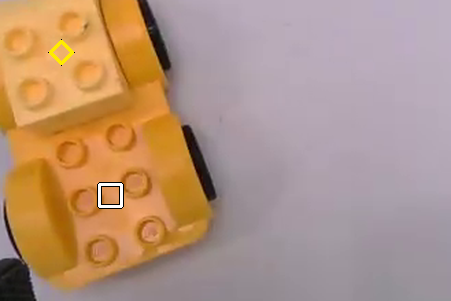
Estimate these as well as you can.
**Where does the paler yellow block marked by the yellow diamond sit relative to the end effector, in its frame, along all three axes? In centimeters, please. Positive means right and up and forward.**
(-6.8, 1.4, 7.7)

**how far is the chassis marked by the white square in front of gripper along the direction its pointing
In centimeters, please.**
6.6

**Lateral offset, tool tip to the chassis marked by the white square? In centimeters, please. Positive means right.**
-5.6

